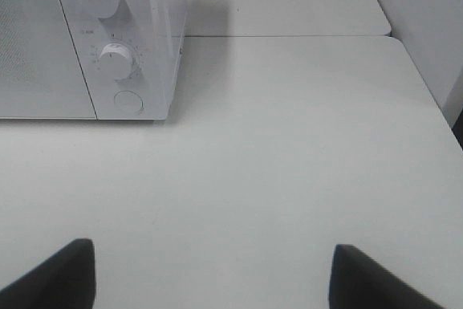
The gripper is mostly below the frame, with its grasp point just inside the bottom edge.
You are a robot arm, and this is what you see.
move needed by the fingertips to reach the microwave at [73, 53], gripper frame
6.2 inches to the left; 1.3 inches up; 14.8 inches forward
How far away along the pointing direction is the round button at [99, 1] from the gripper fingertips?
13.0 inches
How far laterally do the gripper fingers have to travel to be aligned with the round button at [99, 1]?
4.4 inches to the left
